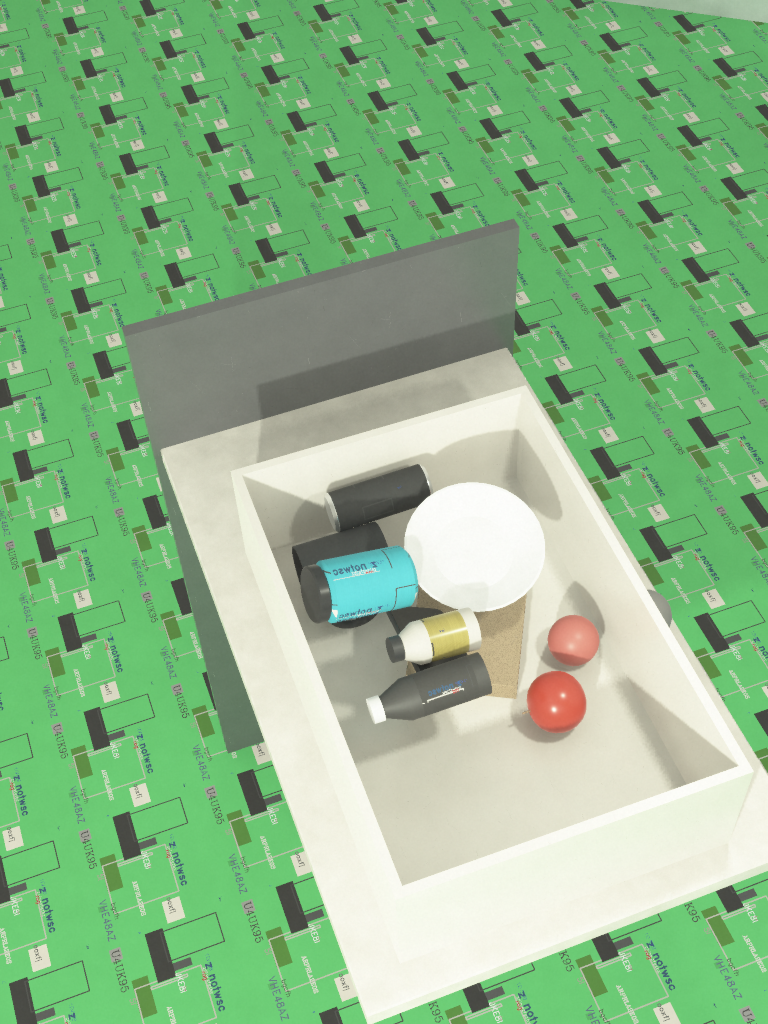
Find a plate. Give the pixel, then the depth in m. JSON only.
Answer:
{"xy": [475, 546], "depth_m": 1.725}

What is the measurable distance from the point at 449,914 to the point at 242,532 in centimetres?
59.9

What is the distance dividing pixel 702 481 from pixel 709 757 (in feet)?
5.234

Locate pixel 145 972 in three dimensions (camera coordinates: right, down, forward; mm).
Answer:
(-413, 797, 2440)

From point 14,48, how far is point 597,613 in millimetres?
3168

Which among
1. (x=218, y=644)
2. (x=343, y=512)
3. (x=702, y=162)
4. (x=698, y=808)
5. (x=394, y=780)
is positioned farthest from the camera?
(x=702, y=162)

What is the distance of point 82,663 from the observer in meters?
2.840

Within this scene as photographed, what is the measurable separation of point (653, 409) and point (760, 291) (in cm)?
48.9

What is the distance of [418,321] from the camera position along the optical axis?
2009 mm

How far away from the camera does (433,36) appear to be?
4.173 m

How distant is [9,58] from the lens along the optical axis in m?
4.178

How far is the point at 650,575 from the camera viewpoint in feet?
9.605

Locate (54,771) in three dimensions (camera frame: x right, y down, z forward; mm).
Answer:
(-629, 495, 2690)

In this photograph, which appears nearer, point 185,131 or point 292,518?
point 292,518

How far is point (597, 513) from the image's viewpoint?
169.9 centimetres

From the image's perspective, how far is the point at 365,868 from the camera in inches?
62.68

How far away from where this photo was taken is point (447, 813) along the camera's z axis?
5.386ft

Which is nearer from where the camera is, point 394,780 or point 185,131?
point 394,780
